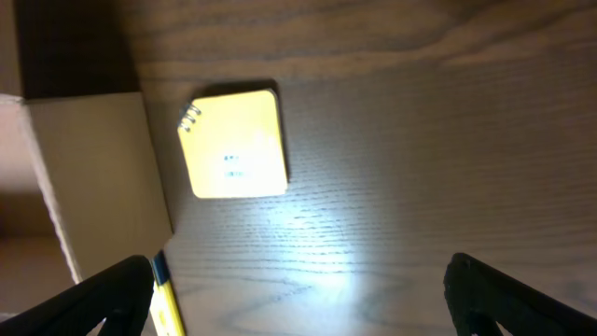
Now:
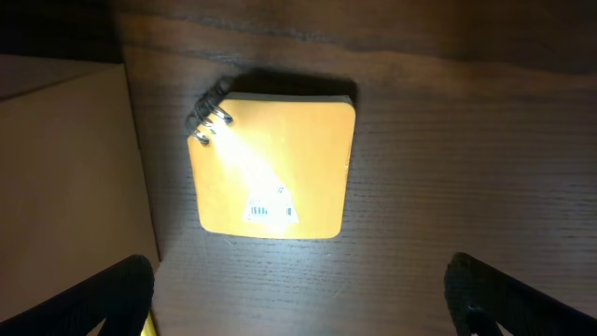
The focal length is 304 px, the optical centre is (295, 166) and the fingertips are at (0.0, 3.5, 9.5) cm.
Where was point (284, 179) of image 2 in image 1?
[240, 148]
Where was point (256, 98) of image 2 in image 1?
[214, 96]
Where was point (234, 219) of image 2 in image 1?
[215, 184]
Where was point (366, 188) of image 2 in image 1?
[301, 153]
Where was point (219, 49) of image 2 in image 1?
[193, 74]
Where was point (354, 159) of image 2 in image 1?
[287, 132]
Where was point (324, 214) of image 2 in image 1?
[272, 172]
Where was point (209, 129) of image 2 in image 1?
[189, 120]
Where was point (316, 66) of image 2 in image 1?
[250, 74]
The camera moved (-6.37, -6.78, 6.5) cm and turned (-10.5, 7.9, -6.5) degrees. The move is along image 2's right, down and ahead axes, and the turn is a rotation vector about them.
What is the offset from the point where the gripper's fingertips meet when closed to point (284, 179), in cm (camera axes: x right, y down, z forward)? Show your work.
Same point in image 1: (240, 148)
Lens distortion: small
Without the rotation = (240, 148) rotated by (10.5, -7.9, 6.5) degrees = (199, 80)
Parallax in y = 80 − 179 = -99 px
Pixels from centre = 80 − 166 = -86 px
Depth = (focal length × move down − pixels from centre × move ahead) / parallax = (304 × (-6.78) − (-86) × 6.5) / (-99) = (-2061.12 − (-559)) / (-99) = -1502.12 / (-99) = 15.2 cm
Right of the camera = (x − centre x) × depth / focal length = (284 − 295) × 15.2 / 304 = -0.5 cm
Down from the camera = (y − centre y) × depth / focal length = (179 − 166) × 15.2 / 304 = 0.7 cm
From the fingertips = (right, down, depth) − fingertips = (-0.5, 0.7, 15.2) − (0.0, 3.5, 9.5) = (-0.5, -2.8, 5.7) cm
Between the fingers? no
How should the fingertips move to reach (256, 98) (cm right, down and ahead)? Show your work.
Same point in image 1: (214, 96)
Lens distortion: small
Without the rotation = (214, 96) rotated by (10.5, -7.9, 6.5) degrees = (173, 16)
Parallax in x = 173 − 256 = -83 px
Pixels from centre = 173 − 295 = -122 px
Depth = (focal length × move right − pixels from centre × move ahead) / parallax = (304 × (-6.37) − (-122) × 6.5) / (-83) = (-1936.48 − (-793)) / (-83) = -1143.48 / (-83) = 13.8 cm
Right of the camera = (x − centre x) × depth / focal length = (256 − 295) × 13.8 / 304 = -1.8 cm
Down from the camera = (y − centre y) × depth / focal length = (98 − 166) × 13.8 / 304 = -3.1 cm
From the fingertips = (right, down, depth) − fingertips = (-1.8, -3.1, 13.8) − (0.0, 3.5, 9.5) = (-1.8, -6.6, 4.3) cm
Between the fingers? no
